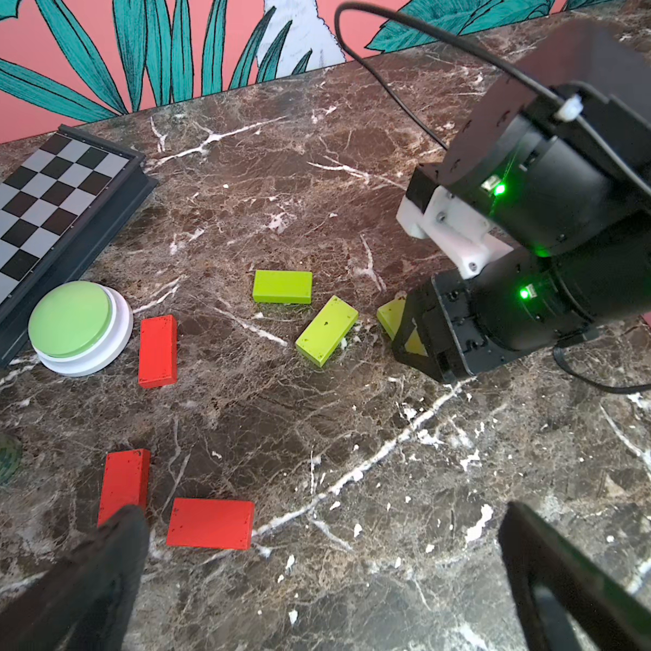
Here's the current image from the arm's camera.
Query: With respect to the gripper's fingertips, which is closer: the green-topped button or the red block at [209, 523]?
Result: The red block
Query: right or left: the lime green block at [332, 324] position relative to gripper in the photo?
Result: Right
Query: When the red block at [209, 523] is moved to the lime green block at [332, 324], is the motion up or down in the image?
Result: Up
